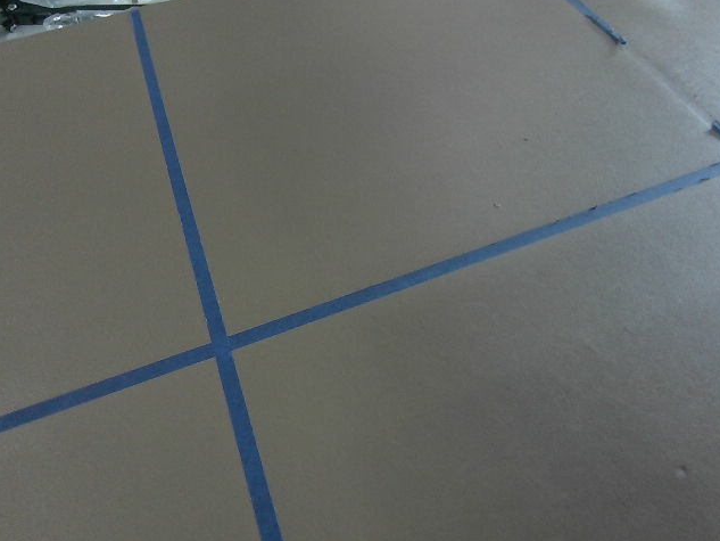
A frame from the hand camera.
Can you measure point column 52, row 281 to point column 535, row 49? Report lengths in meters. 0.431 m
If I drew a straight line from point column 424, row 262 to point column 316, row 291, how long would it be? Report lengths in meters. ~0.074 m
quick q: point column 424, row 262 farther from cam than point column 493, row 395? Yep.
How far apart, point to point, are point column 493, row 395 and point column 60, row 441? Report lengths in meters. About 0.245 m apart.
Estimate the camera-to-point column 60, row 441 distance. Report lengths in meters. 0.296 m or so.
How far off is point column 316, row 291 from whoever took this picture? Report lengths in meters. It's about 0.343 m away.
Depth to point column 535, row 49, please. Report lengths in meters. Estimated at 0.470 m.
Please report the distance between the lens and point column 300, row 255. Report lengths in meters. About 0.359 m from the camera.
